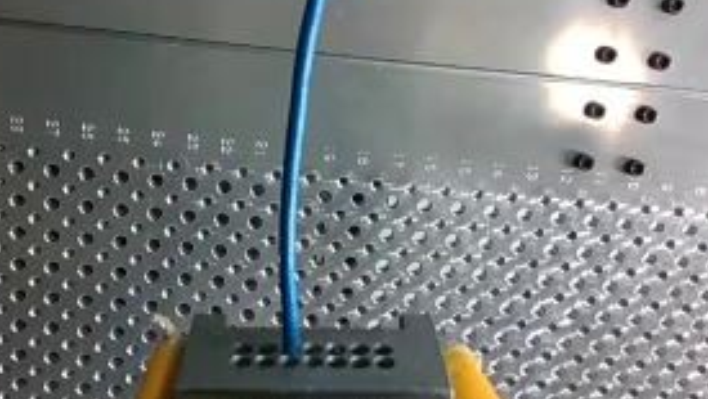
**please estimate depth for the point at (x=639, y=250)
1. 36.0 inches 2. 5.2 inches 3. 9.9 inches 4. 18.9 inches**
4.

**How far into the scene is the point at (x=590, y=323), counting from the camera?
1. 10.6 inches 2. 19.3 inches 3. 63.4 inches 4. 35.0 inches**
2.

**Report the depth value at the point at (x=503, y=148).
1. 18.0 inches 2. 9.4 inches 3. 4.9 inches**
1.

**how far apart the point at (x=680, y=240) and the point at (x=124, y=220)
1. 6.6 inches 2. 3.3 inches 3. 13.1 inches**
3.

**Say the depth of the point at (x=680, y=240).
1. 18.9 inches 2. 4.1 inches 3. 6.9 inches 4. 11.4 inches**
1.

